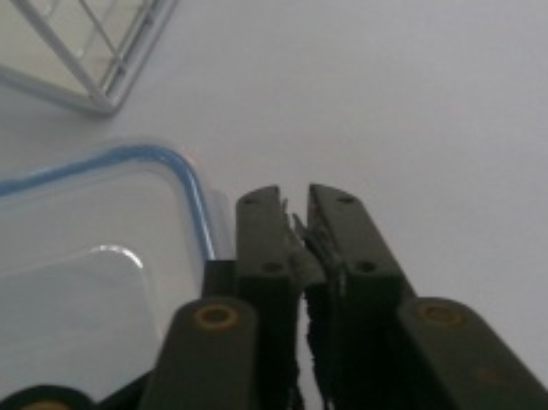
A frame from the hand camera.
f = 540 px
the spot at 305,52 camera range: 0.224 metres
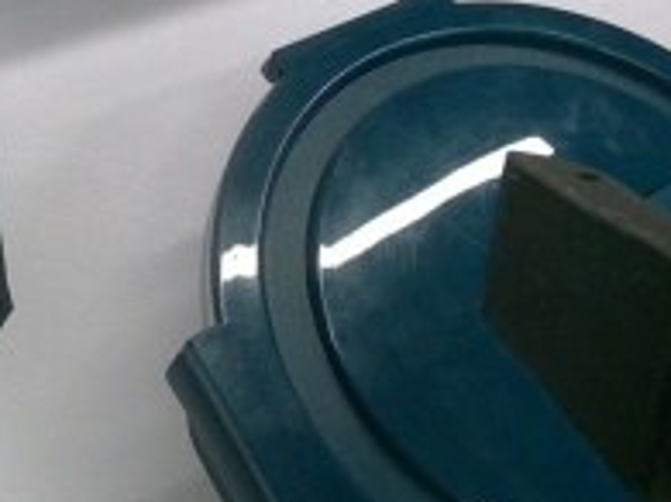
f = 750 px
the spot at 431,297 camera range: 0.154 metres
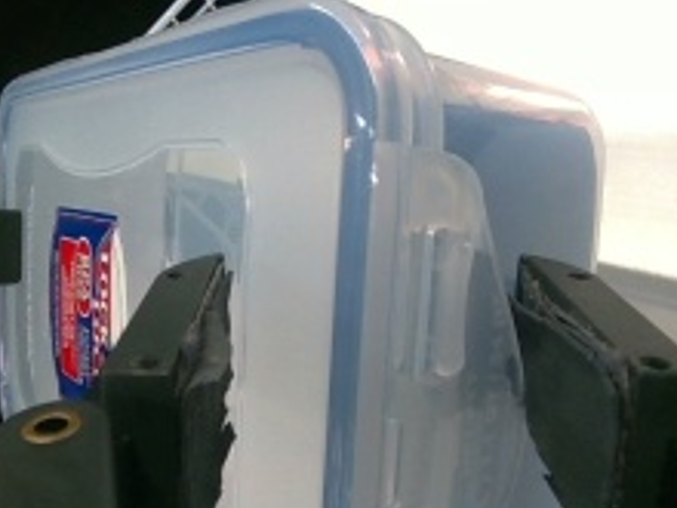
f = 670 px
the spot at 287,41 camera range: 0.092 metres
